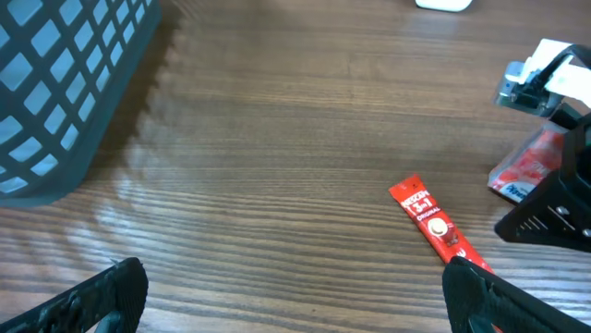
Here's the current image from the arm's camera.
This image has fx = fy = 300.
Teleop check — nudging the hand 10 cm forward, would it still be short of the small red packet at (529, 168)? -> yes
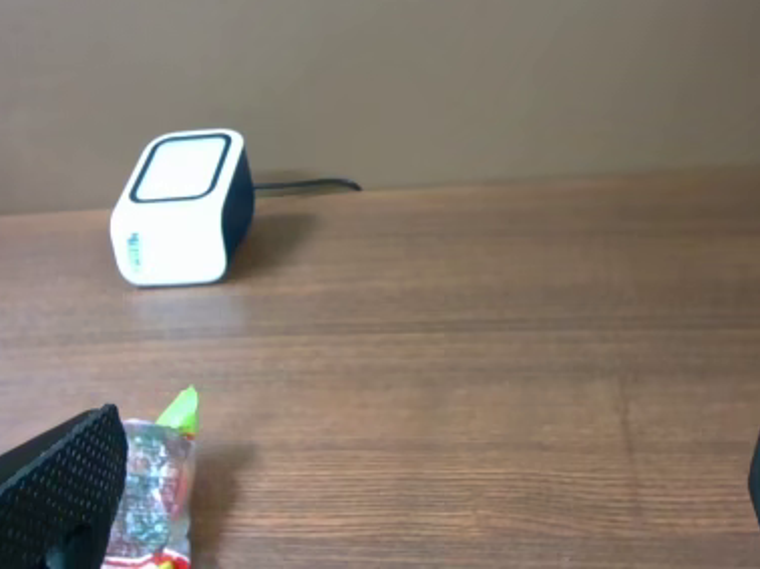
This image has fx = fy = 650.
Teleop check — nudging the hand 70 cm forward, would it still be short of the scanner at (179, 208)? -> no
